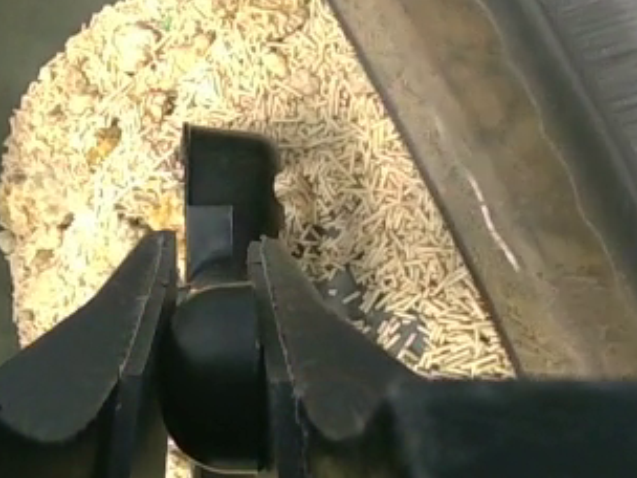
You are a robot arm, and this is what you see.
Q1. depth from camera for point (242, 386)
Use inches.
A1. Roughly 4.2 in from the viewpoint.

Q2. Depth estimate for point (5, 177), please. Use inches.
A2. Roughly 13.8 in.

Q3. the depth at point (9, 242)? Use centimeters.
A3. Close to 34.0 cm.

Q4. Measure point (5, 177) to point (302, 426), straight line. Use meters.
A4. approx 0.314 m

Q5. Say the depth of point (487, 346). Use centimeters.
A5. It's about 24.9 cm away.

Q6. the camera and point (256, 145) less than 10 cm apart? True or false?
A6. false

